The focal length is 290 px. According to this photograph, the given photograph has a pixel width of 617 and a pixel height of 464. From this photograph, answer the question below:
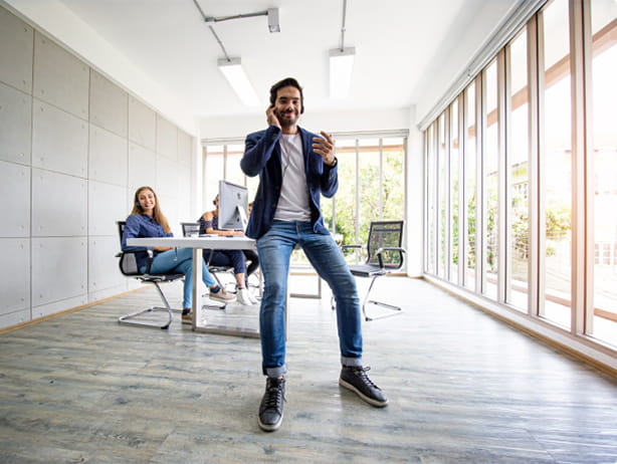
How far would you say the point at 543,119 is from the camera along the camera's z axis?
2.43 metres

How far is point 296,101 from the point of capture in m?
1.56

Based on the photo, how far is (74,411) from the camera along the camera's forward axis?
1.36 meters

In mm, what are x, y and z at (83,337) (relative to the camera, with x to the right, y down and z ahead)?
(-1820, 859, 2330)

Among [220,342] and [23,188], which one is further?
[23,188]

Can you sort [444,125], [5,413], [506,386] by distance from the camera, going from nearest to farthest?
[5,413], [506,386], [444,125]

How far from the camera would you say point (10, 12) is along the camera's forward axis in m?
2.57

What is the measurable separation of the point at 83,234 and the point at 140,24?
252 centimetres

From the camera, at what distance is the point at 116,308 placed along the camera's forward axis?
128 inches

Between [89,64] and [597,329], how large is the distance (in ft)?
18.1

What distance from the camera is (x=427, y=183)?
5512mm

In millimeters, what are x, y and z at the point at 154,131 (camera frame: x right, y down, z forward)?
(-2510, -1644, 4680)

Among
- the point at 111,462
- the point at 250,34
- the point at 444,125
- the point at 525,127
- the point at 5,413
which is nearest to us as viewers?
the point at 111,462

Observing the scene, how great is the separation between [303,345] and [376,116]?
195 inches

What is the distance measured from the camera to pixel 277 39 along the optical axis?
3.56 metres

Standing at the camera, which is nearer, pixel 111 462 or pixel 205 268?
pixel 111 462

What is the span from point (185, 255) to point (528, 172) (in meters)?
3.22

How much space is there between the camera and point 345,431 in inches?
48.3

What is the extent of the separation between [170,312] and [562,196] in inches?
135

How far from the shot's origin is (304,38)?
11.6ft

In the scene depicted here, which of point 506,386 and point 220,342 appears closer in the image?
point 506,386

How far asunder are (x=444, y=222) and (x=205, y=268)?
3.73 meters

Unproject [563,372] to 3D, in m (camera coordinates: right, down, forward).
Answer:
(1.58, 0.87, 1.79)
